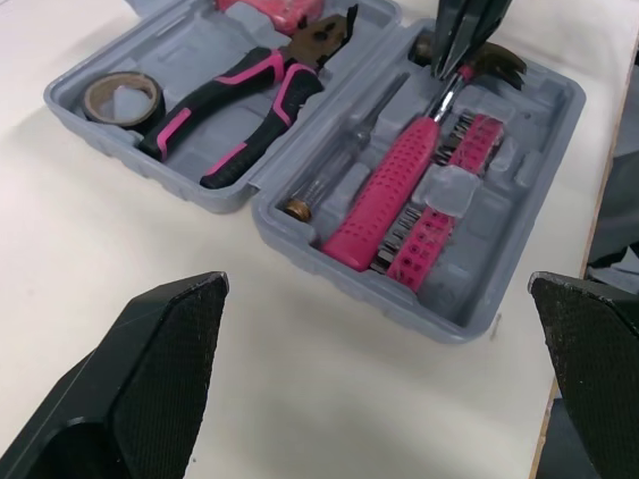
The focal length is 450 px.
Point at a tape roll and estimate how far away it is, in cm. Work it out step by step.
Location: (101, 91)
Edge pixels: (86, 89), (164, 109)
Apparent size = √((164 - 86)² + (109 - 89)²) = 81 px
Real size ≈ 4.2 cm
Distance from the camera = focal length · real size / apparent size = 450 · 4.2 / 81 = 23.3 cm
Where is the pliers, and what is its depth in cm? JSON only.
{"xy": [292, 65], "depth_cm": 25.5}
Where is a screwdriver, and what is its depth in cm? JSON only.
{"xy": [325, 178], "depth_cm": 22.7}
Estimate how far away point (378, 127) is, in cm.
24.8
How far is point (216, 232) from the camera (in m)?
0.21
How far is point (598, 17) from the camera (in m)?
0.36
